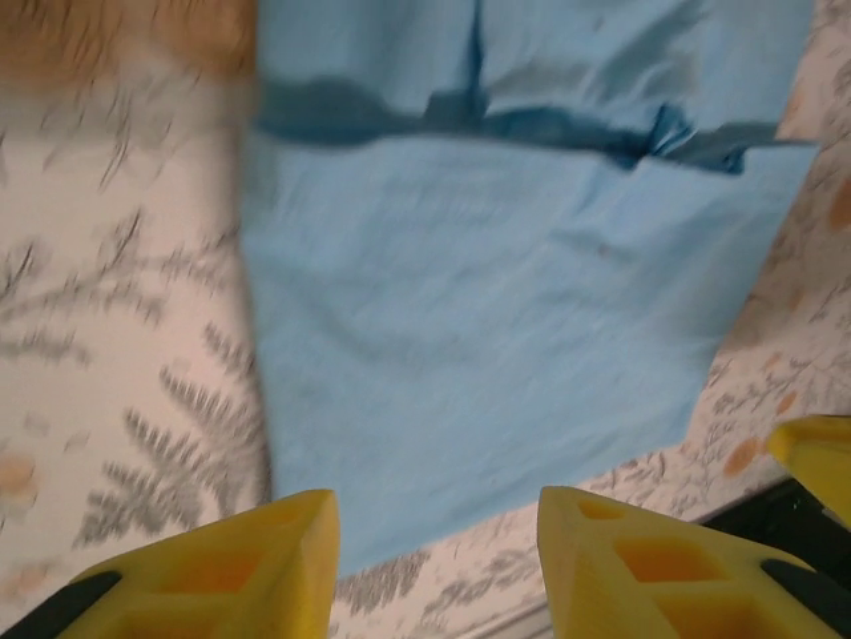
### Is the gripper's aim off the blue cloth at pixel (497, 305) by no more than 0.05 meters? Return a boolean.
true

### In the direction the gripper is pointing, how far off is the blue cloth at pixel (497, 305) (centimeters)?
11.4 centimeters from the fingertips.

